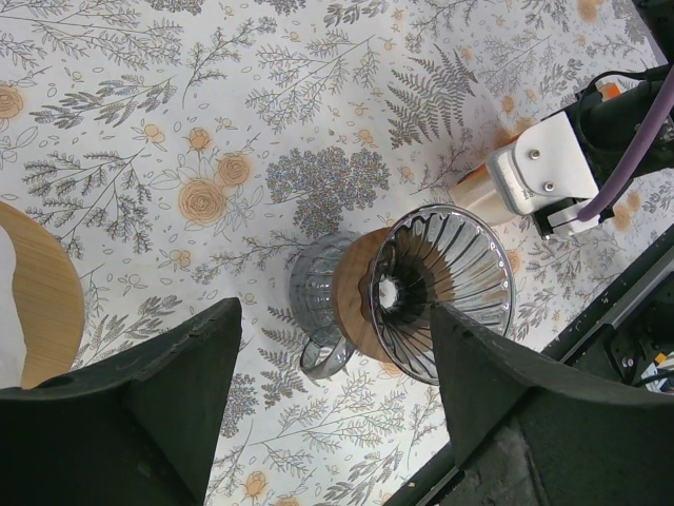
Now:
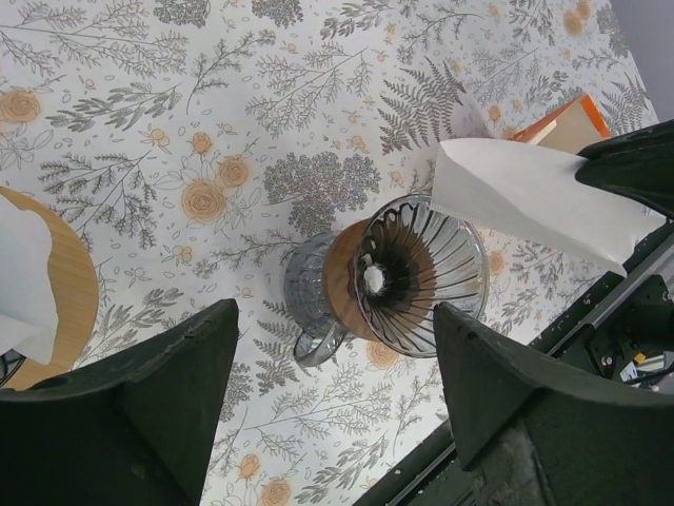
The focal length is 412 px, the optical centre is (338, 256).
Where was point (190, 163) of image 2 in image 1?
[187, 161]
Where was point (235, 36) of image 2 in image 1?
[233, 24]
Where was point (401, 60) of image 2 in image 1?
[410, 49]
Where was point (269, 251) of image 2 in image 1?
[273, 254]
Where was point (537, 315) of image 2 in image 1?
[555, 316]
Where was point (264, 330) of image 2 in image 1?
[269, 338]
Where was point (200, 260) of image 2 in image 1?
[200, 265]
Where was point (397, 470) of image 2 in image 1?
[411, 483]
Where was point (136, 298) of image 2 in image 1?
[131, 307]
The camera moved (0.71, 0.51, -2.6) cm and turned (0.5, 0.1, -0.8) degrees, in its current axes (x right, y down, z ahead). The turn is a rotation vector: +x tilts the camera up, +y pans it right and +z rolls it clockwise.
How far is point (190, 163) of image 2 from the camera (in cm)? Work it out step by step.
Match in image 1: (187, 161)
Lens distortion: small
Without the rotation = (187, 161) rotated by (-0.5, -0.1, 0.8) degrees = (188, 163)
Disparity in x = 188 − 190 = -2 px, too small to triangulate
Estimated depth ≈ 38.0 cm
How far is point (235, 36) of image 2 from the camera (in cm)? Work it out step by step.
Match in image 1: (233, 24)
Lens distortion: small
Without the rotation = (233, 24) rotated by (-0.5, -0.1, 0.8) degrees = (236, 27)
Disparity in y = 27 − 36 = -9 px, too small to triangulate
Estimated depth ≈ 40.8 cm
